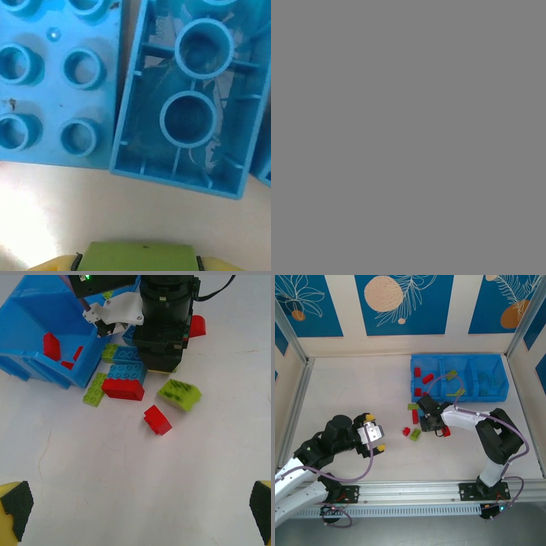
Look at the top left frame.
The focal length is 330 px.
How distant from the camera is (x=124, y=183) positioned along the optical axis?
9.9 centimetres

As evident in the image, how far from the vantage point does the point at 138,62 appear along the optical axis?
0.249 feet

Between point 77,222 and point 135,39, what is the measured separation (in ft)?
0.195

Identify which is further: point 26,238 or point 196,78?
point 26,238

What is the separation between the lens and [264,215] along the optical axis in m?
0.097

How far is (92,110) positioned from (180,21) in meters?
0.033

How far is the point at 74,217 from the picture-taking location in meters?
0.101

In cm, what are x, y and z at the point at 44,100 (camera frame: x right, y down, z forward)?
(-2.2, -0.8, 7.9)

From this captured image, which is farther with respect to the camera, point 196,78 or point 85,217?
point 85,217

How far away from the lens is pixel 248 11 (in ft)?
0.278

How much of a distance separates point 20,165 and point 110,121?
0.039 meters

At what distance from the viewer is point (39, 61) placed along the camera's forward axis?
0.256 feet

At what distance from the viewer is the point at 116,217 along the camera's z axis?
0.100m

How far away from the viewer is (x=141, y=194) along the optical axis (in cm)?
9.9

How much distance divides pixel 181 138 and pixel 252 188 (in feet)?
0.102

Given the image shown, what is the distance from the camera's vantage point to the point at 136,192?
9.9 centimetres

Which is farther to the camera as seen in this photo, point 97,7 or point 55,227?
point 55,227

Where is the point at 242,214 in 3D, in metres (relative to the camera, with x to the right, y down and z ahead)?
(0.033, 0.024, 0.097)

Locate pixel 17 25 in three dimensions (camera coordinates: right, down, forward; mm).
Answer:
(-28, -26, 78)

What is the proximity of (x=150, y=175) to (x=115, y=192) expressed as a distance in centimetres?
2.8
